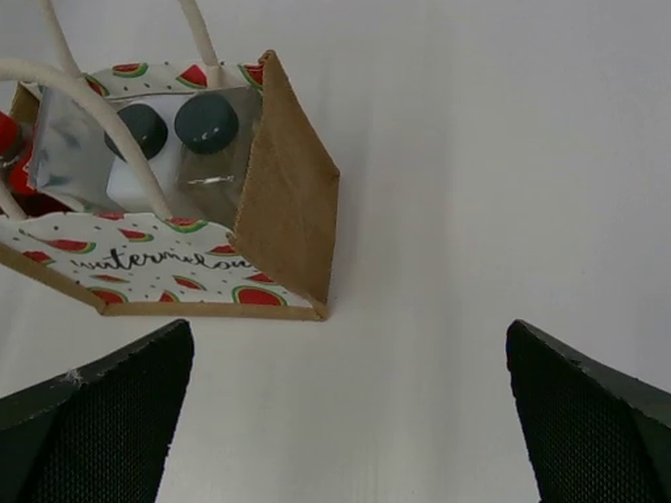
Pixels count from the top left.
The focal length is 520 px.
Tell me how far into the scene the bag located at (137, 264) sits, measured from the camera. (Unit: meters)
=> I'd say 0.369 meters.
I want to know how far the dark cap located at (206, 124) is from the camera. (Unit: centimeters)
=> About 29.2 centimeters.
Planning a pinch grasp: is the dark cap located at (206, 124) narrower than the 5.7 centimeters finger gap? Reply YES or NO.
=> YES.
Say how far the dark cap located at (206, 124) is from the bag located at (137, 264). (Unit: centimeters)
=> About 13.4 centimeters apart.
